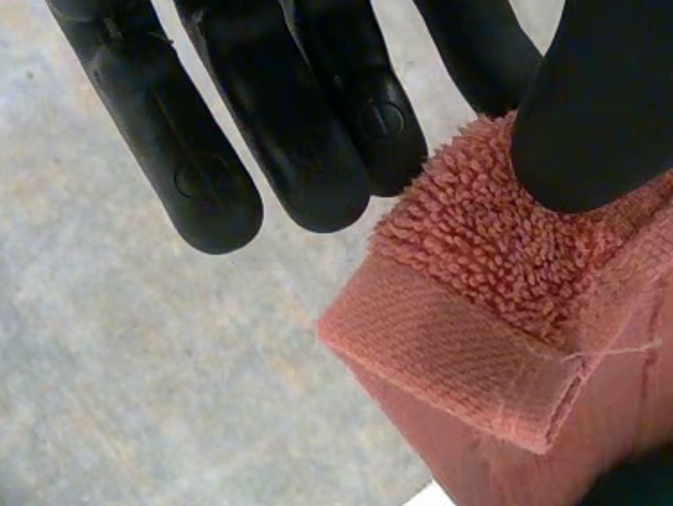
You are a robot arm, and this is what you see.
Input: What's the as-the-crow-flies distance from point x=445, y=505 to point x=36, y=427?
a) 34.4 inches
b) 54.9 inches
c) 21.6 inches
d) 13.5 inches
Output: d
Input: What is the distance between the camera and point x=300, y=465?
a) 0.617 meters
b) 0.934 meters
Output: a
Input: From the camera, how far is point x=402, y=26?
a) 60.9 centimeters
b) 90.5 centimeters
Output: a
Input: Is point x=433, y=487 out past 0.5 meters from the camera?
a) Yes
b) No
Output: a
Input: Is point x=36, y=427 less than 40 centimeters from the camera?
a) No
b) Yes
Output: a
